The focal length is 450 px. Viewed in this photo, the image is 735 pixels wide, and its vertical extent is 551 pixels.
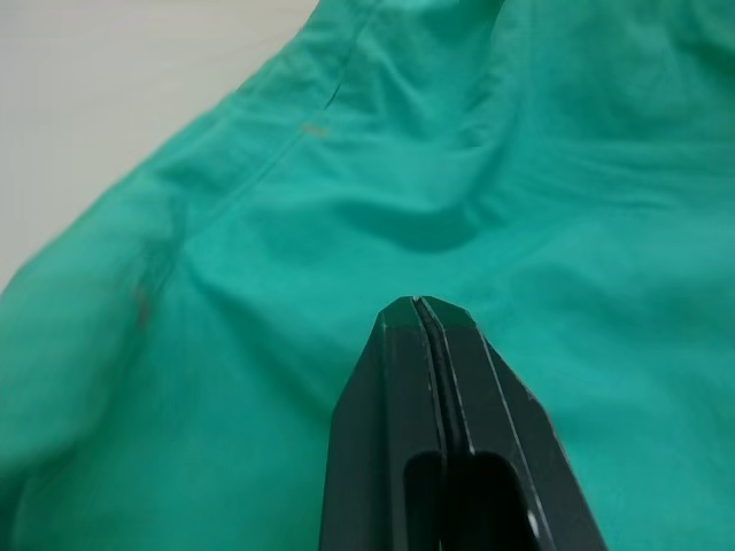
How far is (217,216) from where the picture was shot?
13.1cm

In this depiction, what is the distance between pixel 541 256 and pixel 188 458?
0.098 m

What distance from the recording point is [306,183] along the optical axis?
14.2 centimetres

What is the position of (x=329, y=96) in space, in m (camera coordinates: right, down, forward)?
(-0.014, -0.066, 0.170)

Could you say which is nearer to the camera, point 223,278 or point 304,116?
point 223,278

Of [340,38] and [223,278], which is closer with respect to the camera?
[223,278]

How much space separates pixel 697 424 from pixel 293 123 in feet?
0.474

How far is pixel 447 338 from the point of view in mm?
71

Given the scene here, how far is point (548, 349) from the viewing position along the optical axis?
10.5cm

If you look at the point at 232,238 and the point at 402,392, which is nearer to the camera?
the point at 402,392

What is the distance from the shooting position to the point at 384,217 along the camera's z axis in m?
0.132

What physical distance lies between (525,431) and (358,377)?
25 millimetres

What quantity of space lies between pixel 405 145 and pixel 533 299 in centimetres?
7.1

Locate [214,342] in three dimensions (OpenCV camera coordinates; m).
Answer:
(-0.035, 0.016, 0.105)

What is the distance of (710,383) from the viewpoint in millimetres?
98

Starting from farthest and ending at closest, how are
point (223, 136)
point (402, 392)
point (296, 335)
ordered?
point (223, 136) > point (296, 335) > point (402, 392)

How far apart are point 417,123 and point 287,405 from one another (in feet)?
0.364

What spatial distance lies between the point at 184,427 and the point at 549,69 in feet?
0.534

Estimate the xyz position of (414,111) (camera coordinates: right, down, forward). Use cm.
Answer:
(1.7, -5.9, 16.4)

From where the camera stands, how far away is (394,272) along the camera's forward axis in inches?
4.72

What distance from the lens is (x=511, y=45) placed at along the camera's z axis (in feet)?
0.543

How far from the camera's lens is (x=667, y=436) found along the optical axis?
0.093 metres

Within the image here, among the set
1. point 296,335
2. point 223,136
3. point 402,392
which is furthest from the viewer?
point 223,136
